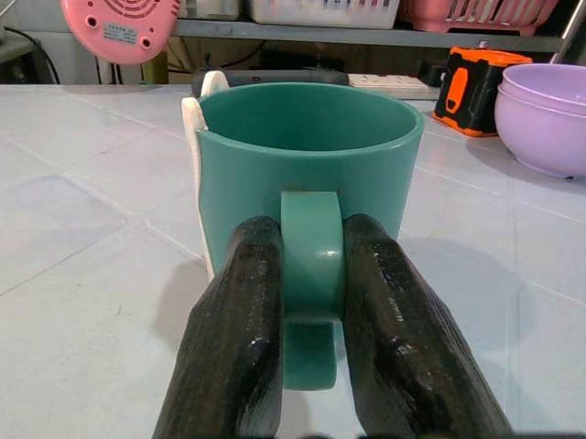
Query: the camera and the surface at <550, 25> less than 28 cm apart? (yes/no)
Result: no
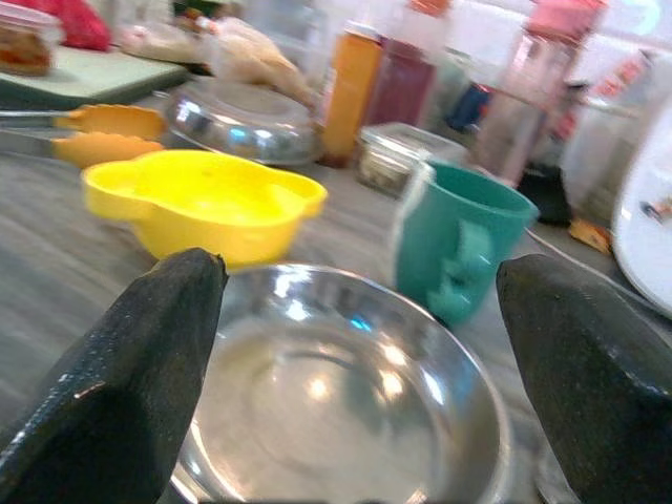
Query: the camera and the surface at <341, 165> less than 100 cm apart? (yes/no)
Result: yes
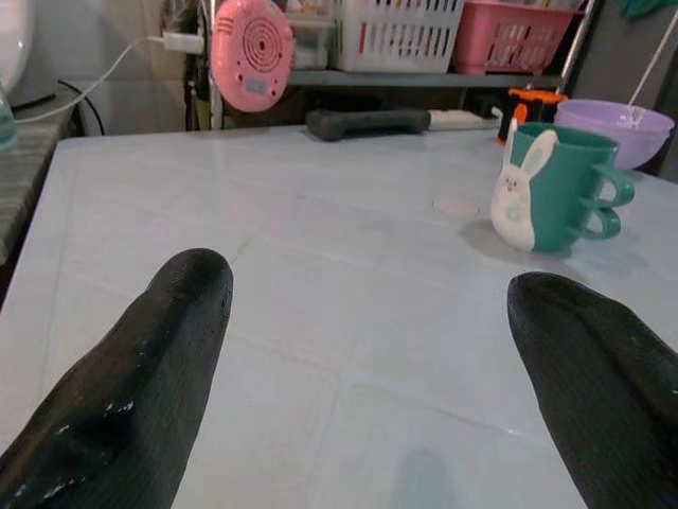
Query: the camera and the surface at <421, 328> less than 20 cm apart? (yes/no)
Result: no
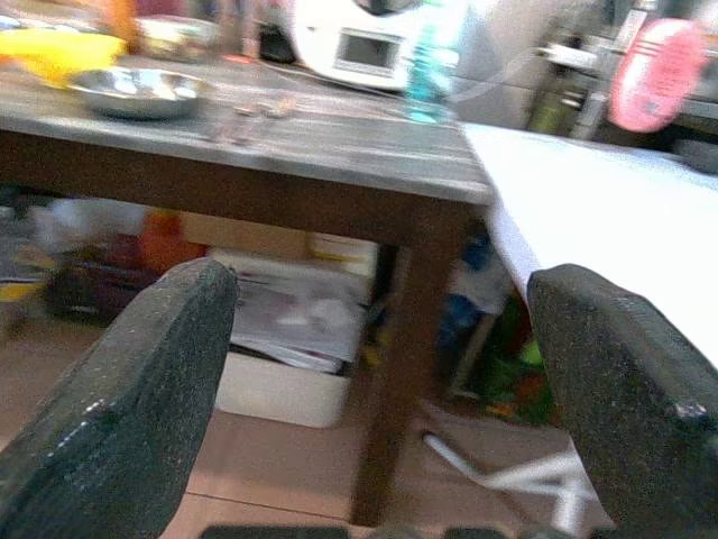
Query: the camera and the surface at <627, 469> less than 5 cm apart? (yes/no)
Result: no
